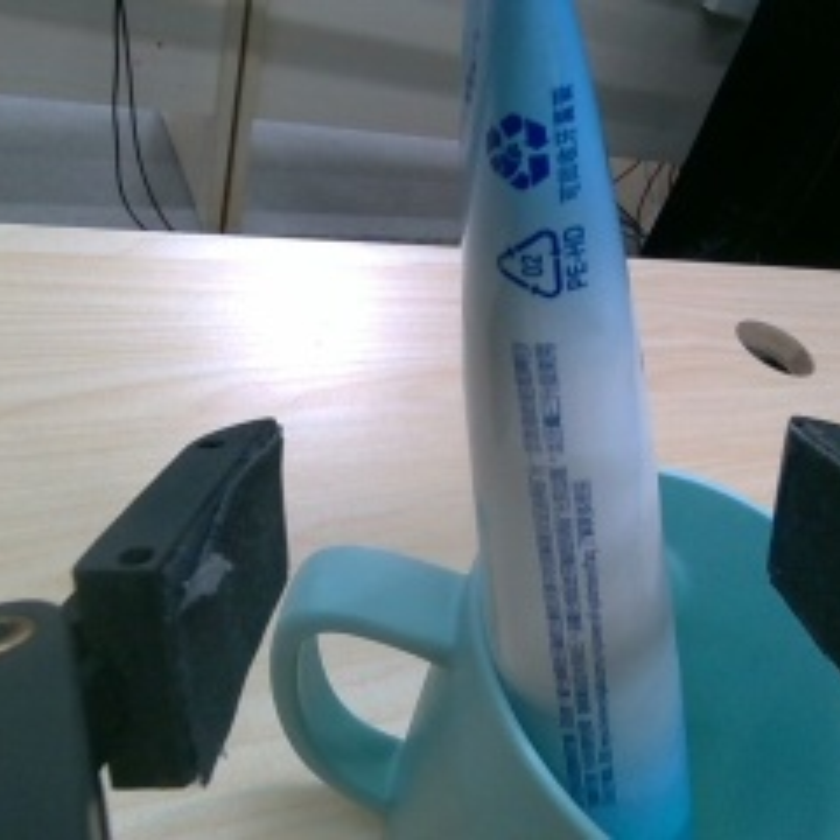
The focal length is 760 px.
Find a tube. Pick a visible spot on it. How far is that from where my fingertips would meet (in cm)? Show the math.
Where the fingertips would meet: at (520, 470), depth: about 11.4 cm
Tube: at (568, 509), depth: about 8.8 cm
Forward = object depth - fingertip depth = 8.8 - 11.4 = -2.6 cm
Right of the fingertips: about 0.4 cm
Down from the fingertips: about 0.3 cm
Straight-line distance = sqrt(forward^2 + right^2 + down^2) = sqrt((-2.6)^2 + 0.4^2 + 0.3^2) = 2.6 cm
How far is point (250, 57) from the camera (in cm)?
127.5
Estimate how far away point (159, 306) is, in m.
0.306
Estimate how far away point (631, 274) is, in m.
0.451
